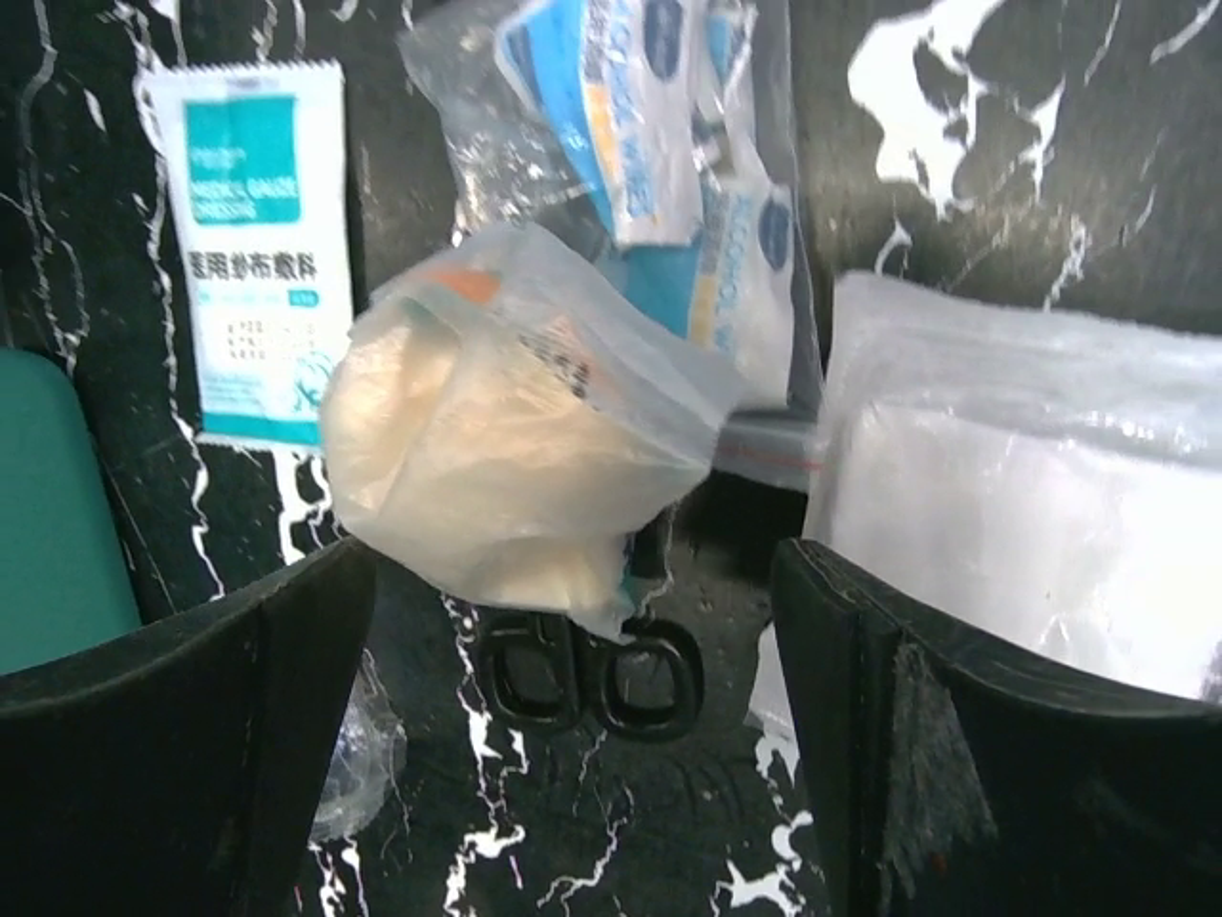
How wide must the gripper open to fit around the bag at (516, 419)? 6.5cm.
